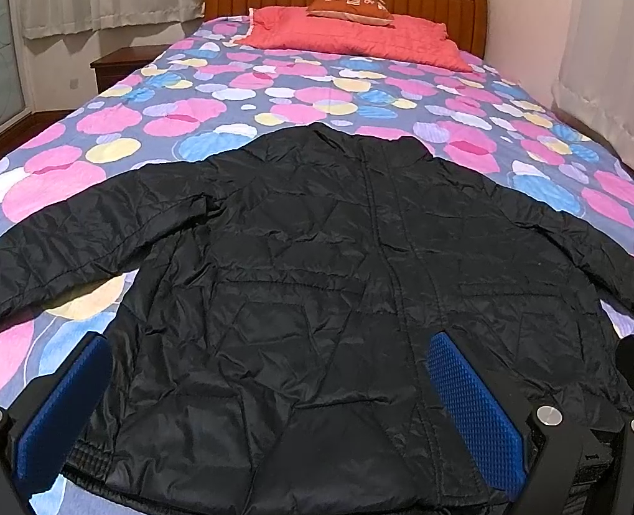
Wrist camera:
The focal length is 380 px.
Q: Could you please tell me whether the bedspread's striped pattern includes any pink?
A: The bedspread has a pattern of rounded spots rather than stripes, and some of them are pink.
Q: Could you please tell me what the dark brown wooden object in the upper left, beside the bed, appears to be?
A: A bedside table
Q: Work out how far the small cushion at (x=351, y=4) is from the camera's viewpoint.
A: 128.0 cm
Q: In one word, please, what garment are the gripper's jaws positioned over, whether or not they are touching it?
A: Jacket
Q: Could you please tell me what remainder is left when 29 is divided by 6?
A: A remainder of 5
Q: the depth at the red pillow at (x=351, y=34)?
A: 128.7 cm
Q: Say the depth of the black quilted jacket at (x=302, y=274).
A: 37.3 cm
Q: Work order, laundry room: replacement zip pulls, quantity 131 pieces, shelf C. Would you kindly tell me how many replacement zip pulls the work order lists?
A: The work order lists 131 replacement zip pulls.
